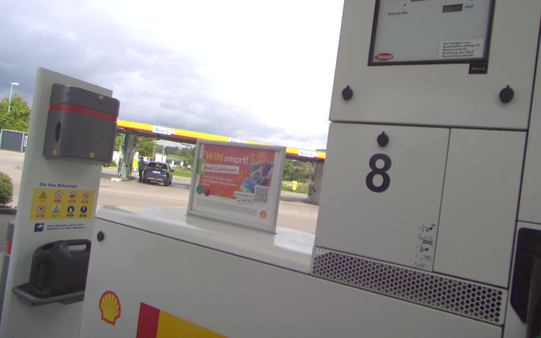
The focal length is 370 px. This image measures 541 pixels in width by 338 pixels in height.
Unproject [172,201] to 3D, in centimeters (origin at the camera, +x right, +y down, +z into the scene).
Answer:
(-444, 143, 1699)

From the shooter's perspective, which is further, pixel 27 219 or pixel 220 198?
pixel 220 198

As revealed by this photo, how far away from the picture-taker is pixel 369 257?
8.98 meters

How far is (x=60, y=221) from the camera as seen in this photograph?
811 centimetres

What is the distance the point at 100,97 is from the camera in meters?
2.24

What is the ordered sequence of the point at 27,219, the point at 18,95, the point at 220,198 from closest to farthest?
1. the point at 27,219
2. the point at 220,198
3. the point at 18,95

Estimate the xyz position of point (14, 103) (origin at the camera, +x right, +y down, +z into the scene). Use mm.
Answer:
(-33627, -8281, 50087)

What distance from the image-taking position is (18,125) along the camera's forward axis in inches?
1958

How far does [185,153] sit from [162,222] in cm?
1007

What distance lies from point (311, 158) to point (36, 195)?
20662mm

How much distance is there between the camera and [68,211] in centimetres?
1051

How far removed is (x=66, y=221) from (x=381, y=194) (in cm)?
2102

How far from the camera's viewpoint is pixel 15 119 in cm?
4994

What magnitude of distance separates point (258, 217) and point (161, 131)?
36.9 feet

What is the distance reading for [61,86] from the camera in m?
2.07

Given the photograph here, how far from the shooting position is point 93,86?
221cm

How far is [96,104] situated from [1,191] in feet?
26.4

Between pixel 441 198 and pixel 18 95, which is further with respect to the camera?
pixel 18 95

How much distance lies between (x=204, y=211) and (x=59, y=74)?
1342cm

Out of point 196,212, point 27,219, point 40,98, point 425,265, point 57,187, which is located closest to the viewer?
point 40,98

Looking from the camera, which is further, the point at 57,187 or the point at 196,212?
the point at 57,187

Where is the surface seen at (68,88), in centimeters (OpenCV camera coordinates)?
(-107, -41, 202)

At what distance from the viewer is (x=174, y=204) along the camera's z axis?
15896 millimetres
